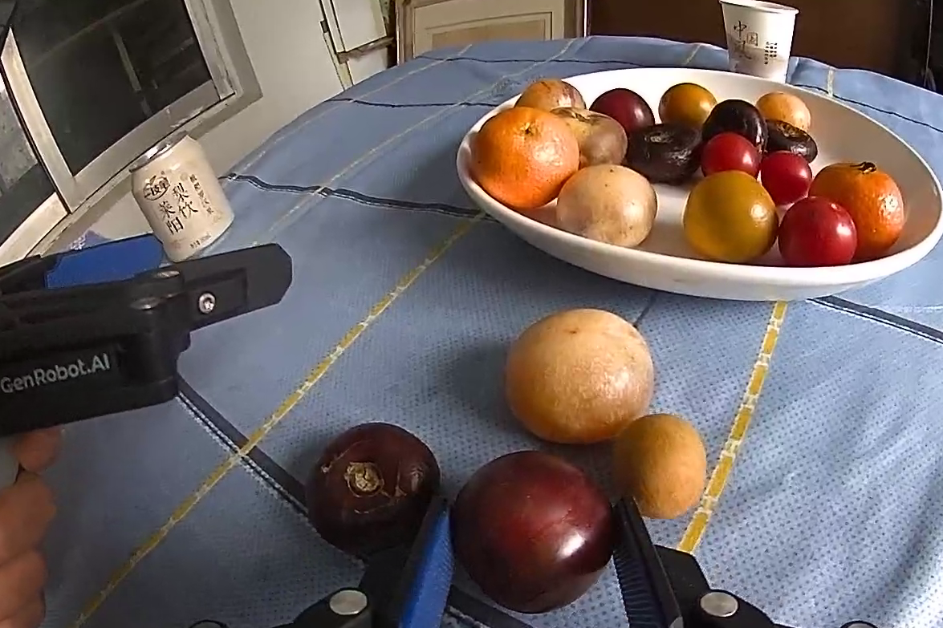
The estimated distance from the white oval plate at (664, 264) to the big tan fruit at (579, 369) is 5 cm.
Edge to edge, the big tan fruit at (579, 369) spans 4 cm.
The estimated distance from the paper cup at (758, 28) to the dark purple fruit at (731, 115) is 21 cm.
